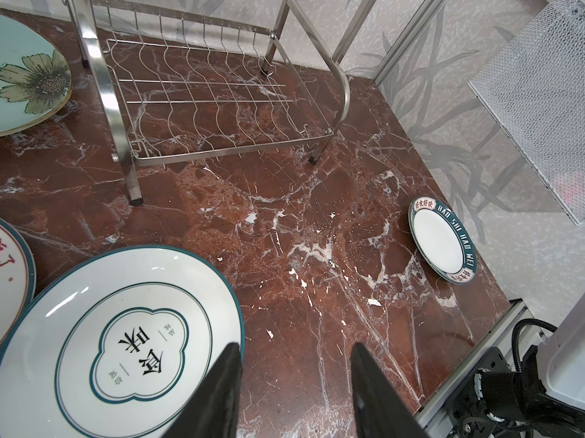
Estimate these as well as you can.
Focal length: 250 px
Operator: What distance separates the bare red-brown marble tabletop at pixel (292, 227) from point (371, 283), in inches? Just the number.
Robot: 6.6
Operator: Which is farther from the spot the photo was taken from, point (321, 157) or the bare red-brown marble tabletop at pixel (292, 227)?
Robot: point (321, 157)
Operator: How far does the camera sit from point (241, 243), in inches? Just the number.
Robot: 14.2
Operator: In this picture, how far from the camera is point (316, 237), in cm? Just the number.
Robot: 42.2
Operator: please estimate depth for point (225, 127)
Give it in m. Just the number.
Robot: 0.441
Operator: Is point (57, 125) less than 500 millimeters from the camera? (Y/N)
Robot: Y
